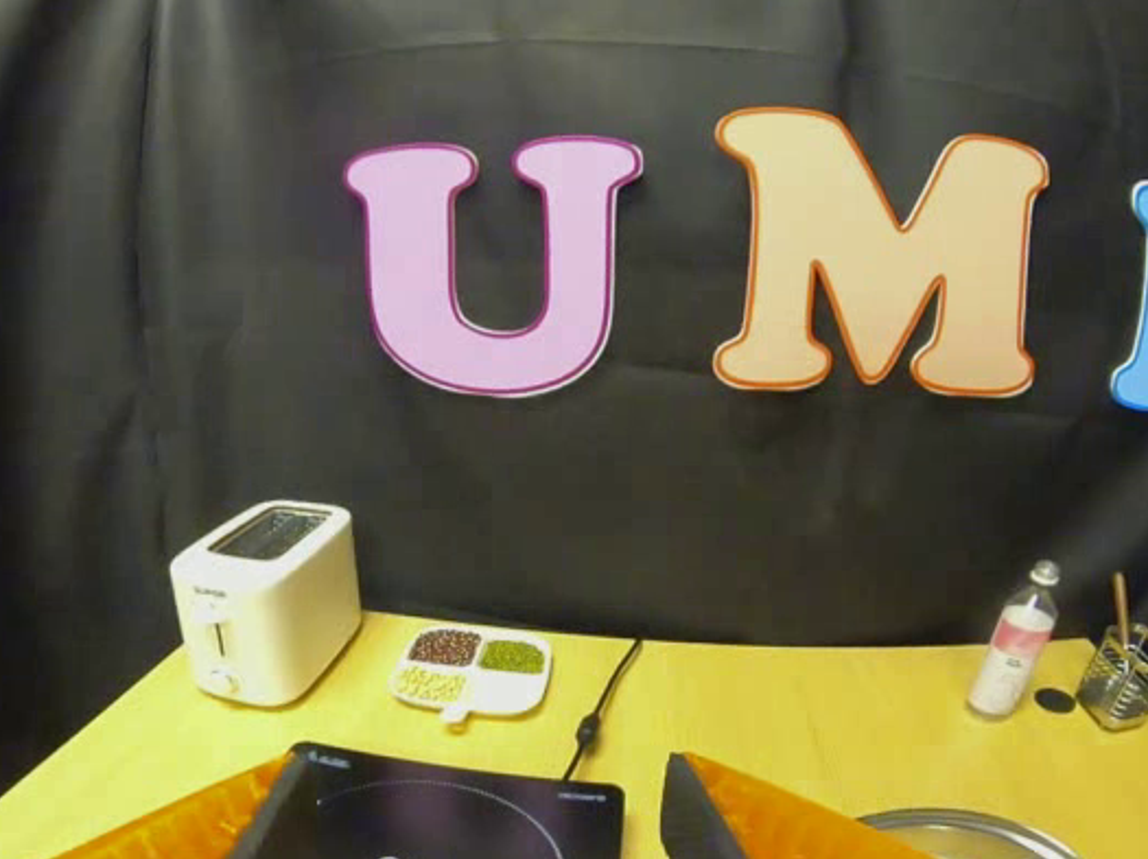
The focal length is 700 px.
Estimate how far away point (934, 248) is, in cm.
52.4
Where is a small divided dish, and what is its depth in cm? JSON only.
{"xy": [466, 669], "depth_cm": 63.6}
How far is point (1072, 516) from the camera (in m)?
0.56
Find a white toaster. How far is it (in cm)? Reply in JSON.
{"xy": [263, 575], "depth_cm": 53.8}
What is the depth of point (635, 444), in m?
0.65
